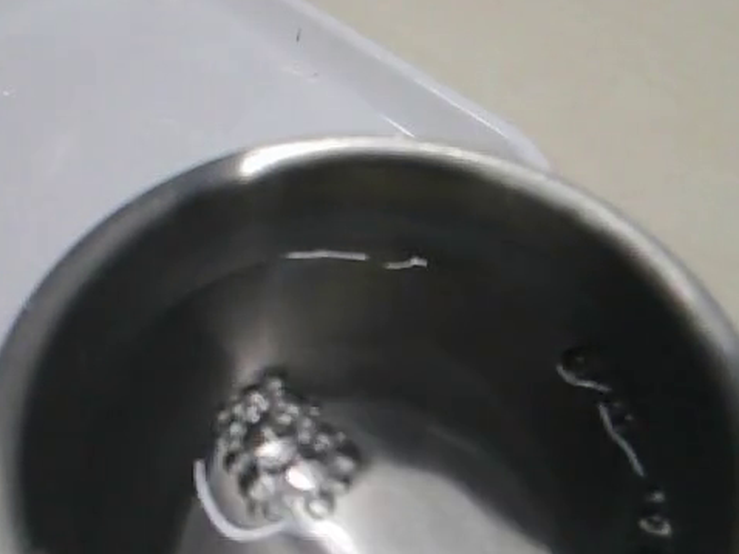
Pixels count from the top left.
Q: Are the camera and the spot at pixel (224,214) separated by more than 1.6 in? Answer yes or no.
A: Yes
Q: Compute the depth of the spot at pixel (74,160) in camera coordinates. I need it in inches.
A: ~8.2 in
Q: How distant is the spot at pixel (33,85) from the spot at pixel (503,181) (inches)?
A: ~7.4 in
